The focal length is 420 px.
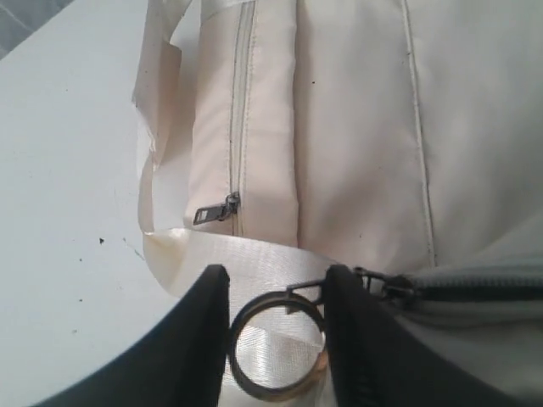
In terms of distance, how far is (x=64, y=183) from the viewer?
359 millimetres

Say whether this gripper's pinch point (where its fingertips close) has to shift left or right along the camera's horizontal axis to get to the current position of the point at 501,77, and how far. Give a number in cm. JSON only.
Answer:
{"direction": "right", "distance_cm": 12.6}

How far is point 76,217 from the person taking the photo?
345mm

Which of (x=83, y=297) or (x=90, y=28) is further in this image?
(x=90, y=28)

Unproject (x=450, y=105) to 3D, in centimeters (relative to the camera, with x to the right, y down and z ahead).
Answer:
(10.1, -4.4, 23.5)

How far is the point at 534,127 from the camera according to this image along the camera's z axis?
221mm

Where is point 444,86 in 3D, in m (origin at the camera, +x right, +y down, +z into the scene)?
(0.099, -0.056, 0.239)

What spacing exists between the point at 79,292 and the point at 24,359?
0.193ft

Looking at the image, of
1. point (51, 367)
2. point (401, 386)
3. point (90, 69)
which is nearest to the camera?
point (401, 386)

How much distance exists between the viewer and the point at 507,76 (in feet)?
0.76

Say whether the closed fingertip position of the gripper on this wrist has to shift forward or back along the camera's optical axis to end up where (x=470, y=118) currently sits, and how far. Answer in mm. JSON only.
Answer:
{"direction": "forward", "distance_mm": 110}

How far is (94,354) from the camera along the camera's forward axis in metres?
0.30

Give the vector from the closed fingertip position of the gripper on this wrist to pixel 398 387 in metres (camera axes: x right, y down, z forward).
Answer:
(0.017, -0.002, -0.057)

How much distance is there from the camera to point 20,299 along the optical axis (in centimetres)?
32.6

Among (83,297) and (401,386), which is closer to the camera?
(401,386)

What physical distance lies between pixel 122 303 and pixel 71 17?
0.985 ft

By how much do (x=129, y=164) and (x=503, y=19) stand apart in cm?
28.8

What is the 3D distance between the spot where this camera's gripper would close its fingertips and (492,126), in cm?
17.0

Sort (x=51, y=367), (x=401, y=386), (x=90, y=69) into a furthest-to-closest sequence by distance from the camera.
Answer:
1. (x=90, y=69)
2. (x=51, y=367)
3. (x=401, y=386)

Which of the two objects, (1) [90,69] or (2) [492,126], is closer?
(2) [492,126]

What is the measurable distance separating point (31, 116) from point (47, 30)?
0.338 ft

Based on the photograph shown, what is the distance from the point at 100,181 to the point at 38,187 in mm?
57

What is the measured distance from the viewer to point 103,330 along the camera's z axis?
12.01 inches

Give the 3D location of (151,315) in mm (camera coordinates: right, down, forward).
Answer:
(-86, 94, 303)

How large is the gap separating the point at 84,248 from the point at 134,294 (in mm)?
60

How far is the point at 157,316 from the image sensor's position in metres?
0.30

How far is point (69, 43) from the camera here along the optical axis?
418 millimetres
